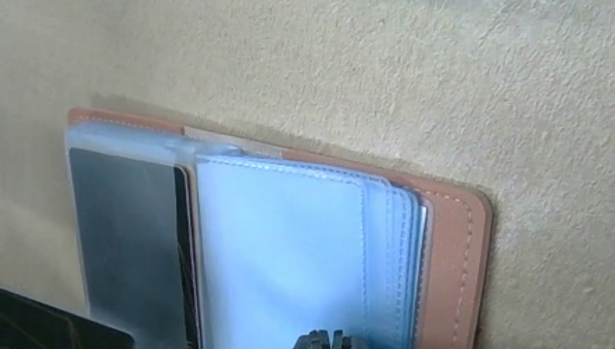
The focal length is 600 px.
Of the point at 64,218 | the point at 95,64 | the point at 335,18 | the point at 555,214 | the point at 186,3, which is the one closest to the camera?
the point at 555,214

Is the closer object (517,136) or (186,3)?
(517,136)

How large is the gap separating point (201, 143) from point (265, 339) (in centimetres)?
5.9

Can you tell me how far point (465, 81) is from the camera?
0.124 m

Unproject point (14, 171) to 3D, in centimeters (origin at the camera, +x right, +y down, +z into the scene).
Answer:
(-13.4, -0.1, 28.5)

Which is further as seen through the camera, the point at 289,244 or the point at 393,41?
the point at 289,244

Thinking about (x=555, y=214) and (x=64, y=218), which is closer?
(x=555, y=214)

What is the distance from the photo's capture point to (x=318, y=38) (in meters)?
0.149

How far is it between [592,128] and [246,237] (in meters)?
0.092

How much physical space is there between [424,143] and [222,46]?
0.227 ft

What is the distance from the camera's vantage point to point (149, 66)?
0.198 meters

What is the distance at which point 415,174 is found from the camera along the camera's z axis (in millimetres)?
136

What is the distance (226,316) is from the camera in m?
0.175

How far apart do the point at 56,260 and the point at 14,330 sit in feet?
0.354

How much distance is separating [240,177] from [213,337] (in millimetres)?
54

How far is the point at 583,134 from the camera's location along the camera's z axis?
110mm

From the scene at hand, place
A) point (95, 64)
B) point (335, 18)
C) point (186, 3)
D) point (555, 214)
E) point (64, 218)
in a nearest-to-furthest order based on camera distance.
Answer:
point (555, 214)
point (335, 18)
point (186, 3)
point (95, 64)
point (64, 218)

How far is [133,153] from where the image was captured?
0.184m

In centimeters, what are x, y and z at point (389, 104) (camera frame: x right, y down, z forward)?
(1.9, -1.6, 13.8)

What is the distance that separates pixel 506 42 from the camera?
11.7 cm

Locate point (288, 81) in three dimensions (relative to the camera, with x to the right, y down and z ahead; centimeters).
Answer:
(-0.5, -2.4, 15.8)

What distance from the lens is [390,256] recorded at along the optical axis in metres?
0.138
